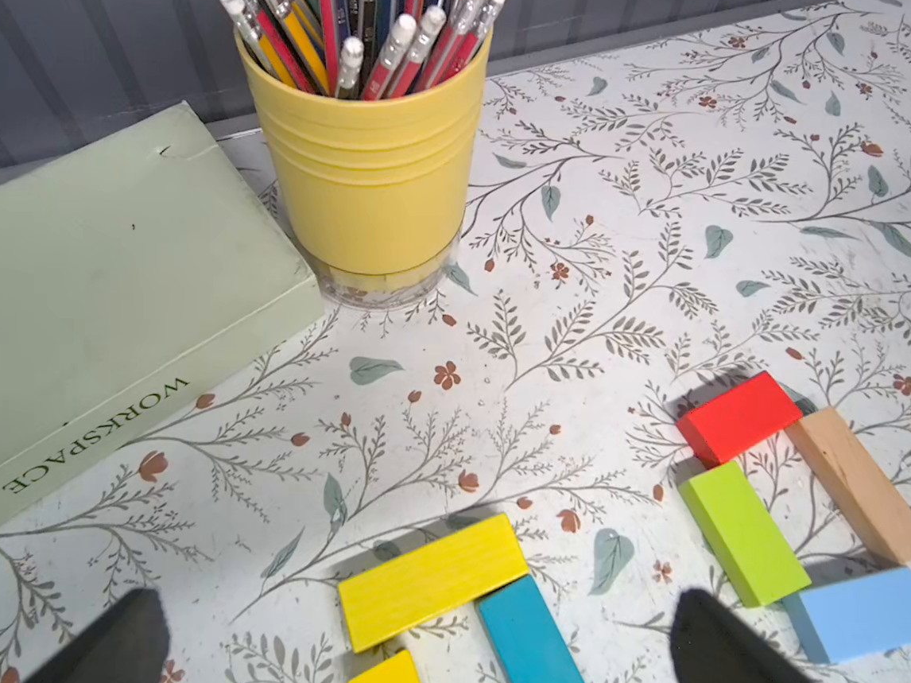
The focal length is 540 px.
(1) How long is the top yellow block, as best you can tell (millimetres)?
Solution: approximately 89 mm
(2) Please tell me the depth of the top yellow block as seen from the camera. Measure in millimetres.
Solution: approximately 256 mm
